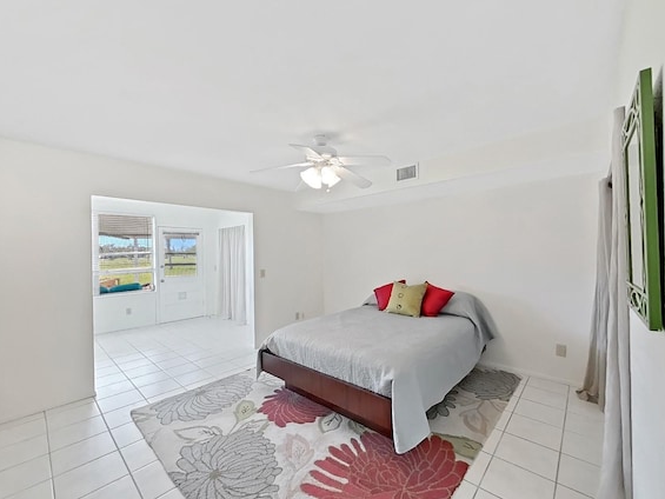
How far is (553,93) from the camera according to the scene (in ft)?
6.41

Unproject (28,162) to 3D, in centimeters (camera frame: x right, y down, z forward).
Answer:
(-262, -74, 257)

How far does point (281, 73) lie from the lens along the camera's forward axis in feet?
5.52

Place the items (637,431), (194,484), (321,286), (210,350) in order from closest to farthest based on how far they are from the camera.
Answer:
(637,431) < (194,484) < (210,350) < (321,286)

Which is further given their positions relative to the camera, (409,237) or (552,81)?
(409,237)

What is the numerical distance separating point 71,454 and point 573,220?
4557 millimetres

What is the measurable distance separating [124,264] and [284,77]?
5304 millimetres

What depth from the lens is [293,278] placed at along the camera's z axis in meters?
4.70

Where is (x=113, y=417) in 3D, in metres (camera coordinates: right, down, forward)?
(-1.85, 1.42, 2.48)

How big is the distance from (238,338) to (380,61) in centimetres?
429

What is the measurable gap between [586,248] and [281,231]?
3647mm

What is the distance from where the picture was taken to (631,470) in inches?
49.3

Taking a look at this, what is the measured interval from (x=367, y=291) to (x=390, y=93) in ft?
10.2

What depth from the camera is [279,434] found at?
2.19 m

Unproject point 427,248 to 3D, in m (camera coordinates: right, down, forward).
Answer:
(1.25, 0.00, 3.87)

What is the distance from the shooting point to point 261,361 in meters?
2.90

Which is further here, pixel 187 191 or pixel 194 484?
pixel 187 191

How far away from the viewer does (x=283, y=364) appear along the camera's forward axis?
2684 mm

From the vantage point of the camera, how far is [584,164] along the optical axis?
2.59 metres

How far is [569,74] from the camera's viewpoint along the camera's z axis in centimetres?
174

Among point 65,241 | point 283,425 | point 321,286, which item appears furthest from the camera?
point 321,286

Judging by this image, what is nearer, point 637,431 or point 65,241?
point 637,431

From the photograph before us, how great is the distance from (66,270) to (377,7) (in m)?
3.26
